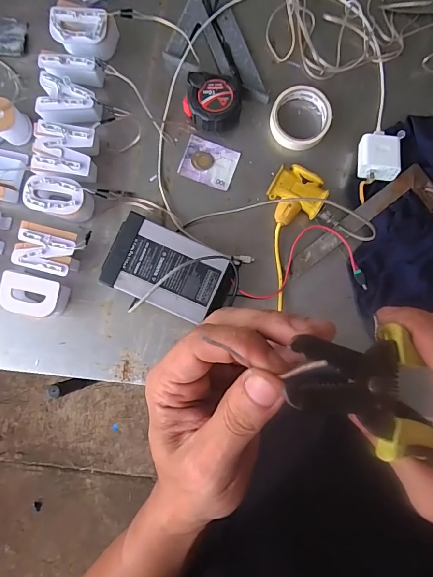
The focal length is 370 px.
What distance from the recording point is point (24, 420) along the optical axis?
1304 millimetres

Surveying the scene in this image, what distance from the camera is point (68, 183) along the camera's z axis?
0.53m

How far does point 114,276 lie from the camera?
537 millimetres

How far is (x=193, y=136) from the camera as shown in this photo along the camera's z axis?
1.907 ft

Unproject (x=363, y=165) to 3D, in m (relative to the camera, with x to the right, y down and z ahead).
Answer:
(0.216, -0.181, 0.548)

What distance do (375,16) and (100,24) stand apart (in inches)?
17.22

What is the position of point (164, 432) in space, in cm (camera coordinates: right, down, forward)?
(-2.7, 7.3, 18.9)

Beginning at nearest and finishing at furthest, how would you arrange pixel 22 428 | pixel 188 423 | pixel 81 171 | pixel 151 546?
pixel 188 423, pixel 151 546, pixel 81 171, pixel 22 428

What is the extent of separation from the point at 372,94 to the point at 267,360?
592 millimetres

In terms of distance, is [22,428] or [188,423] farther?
[22,428]

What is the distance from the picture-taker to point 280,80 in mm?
603

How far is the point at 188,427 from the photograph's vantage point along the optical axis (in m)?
0.19

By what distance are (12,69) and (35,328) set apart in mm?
412

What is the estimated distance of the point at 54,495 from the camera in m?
1.32

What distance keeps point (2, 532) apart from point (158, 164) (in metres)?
1.45

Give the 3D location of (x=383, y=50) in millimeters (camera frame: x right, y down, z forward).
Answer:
(266, -379, 593)

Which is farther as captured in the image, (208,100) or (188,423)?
(208,100)

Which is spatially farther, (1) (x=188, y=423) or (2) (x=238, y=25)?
(2) (x=238, y=25)

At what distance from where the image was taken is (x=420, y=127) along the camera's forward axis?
547 millimetres

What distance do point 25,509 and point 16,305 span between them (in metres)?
1.15

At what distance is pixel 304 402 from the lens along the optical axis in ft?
0.49

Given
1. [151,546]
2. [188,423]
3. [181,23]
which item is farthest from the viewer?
[181,23]

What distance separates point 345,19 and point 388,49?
8.3cm
